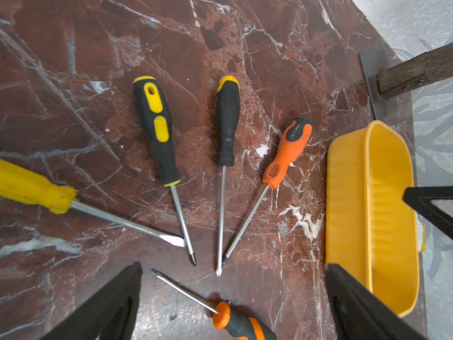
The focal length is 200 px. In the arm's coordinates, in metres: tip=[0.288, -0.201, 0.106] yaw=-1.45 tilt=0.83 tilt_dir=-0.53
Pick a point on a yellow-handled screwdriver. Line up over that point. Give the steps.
Yellow-handled screwdriver: pixel (150, 101)
Spot straight below the gripper: (172, 240)
Error right in the image ≈ -0.030 m
Error up in the image ≈ 0.102 m
Image right, in the arm's axes = (cos(yaw), sin(yaw)) = (cos(-1.45), sin(-1.45)) = (0.121, -0.993)
Image up, in the arm's axes = (-sin(yaw), cos(yaw)) = (0.993, 0.121)
Move = error right × image right + error up × image up = -0.030 × (0.121, -0.993) + 0.102 × (0.993, 0.121) = (0.098, 0.042) m
New position = tip + move = (0.288, -0.201) + (0.098, 0.042) = (0.386, -0.159) m
Length of the move = √(0.098² + 0.042²) = 0.107 m
Lined up before the move (within 0.02 m)? 0.107 ≥ 0.02, so no
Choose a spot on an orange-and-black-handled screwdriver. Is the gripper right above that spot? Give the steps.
Orange-and-black-handled screwdriver: pixel (296, 136)
Spot straight below the gripper: (172, 240)
Error right in the image ≈ 0.136 m
Error up in the image ≈ 0.102 m
Image right, in the arm's axes = (cos(yaw), sin(yaw)) = (cos(-1.45), sin(-1.45)) = (0.121, -0.993)
Image up, in the arm's axes = (-sin(yaw), cos(yaw)) = (0.993, 0.121)
Move = error right × image right + error up × image up = 0.136 × (0.121, -0.993) + 0.102 × (0.993, 0.121) = (0.118, -0.123) m
New position = tip + move = (0.288, -0.201) + (0.118, -0.123) = (0.406, -0.324) m
Length of the move = √(0.118² + (-0.123)²) = 0.170 m
Lined up (within 0.02 m)? 0.170 ≥ 0.02, so no
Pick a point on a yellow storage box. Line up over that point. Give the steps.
Yellow storage box: pixel (360, 182)
Spot straight below the gripper: (172, 240)
Error right in the image ≈ 0.222 m
Error up in the image ≈ 0.052 m
Image right, in the arm's axes = (cos(yaw), sin(yaw)) = (cos(-1.45), sin(-1.45)) = (0.121, -0.993)
Image up, in the arm's axes = (-sin(yaw), cos(yaw)) = (0.993, 0.121)
Move = error right × image right + error up × image up = 0.222 × (0.121, -0.993) + 0.052 × (0.993, 0.121) = (0.078, -0.214) m
New position = tip + move = (0.288, -0.201) + (0.078, -0.214) = (0.366, -0.415) m
Length of the move = √(0.078² + (-0.214)²) = 0.228 m
Lined up before the move (within 0.02 m)? 0.228 ≥ 0.02, so no
